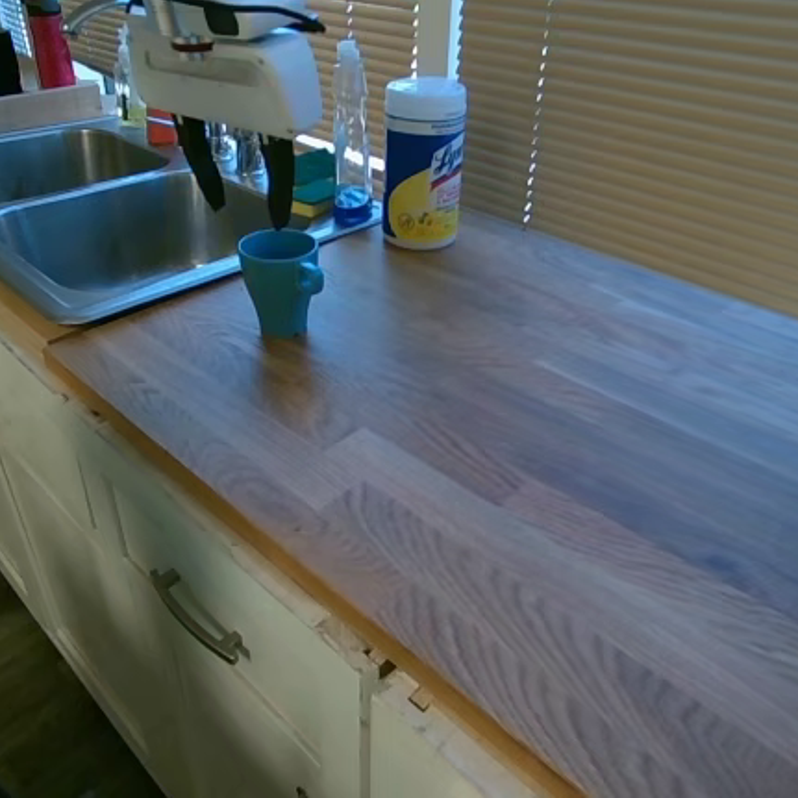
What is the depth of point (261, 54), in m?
0.54
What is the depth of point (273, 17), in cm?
52.9
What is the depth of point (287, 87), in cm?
54.8
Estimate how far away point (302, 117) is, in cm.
56.6
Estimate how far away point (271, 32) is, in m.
0.54
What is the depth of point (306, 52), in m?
0.56
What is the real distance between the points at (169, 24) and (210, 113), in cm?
8.4
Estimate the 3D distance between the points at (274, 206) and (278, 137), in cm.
6.8
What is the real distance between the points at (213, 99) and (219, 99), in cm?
0.7
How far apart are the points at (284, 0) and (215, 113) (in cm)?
12.2
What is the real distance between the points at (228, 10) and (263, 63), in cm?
4.3
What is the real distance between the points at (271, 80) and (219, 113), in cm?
8.1
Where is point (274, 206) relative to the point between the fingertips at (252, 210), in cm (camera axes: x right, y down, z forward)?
2.7, 0.5, -4.3
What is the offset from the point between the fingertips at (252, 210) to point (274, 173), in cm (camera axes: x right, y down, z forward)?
3.0, -1.8, -6.9
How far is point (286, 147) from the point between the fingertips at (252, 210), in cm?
9.4
